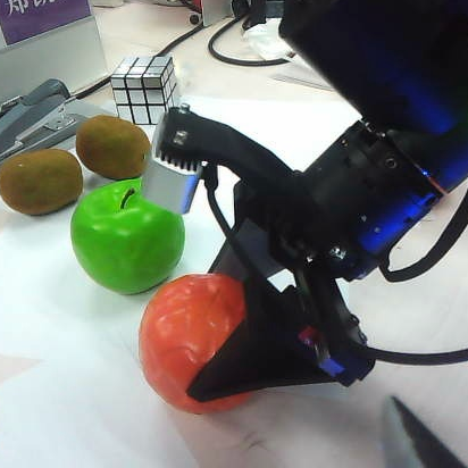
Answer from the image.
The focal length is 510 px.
Relative to where the hand is now, is the apple seen at (126,237) left or right? Tell me briefly.
Answer:
To grasp the apple seen at (126,237), the jaws have to slide left.
From the tips of the fingers, how far forward along the approach axis is the apple seen at (126,237) (inches)? Tell me briefly.
Answer:
The approach depth from the fingertips to the apple seen at (126,237) is about 8.6 inches.
